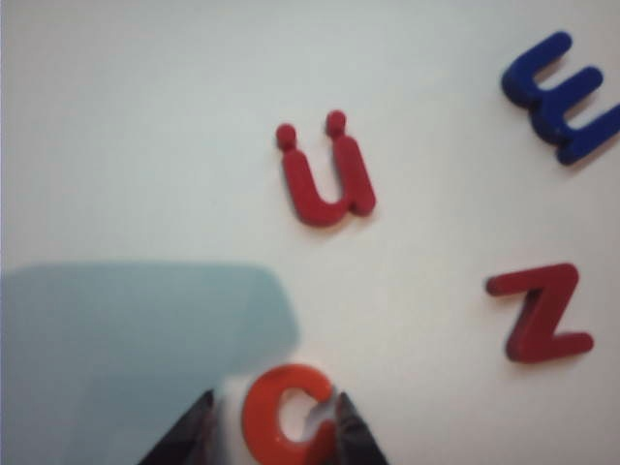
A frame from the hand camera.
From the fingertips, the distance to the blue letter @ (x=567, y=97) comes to 112 mm.
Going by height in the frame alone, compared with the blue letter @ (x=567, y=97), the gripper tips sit lower.
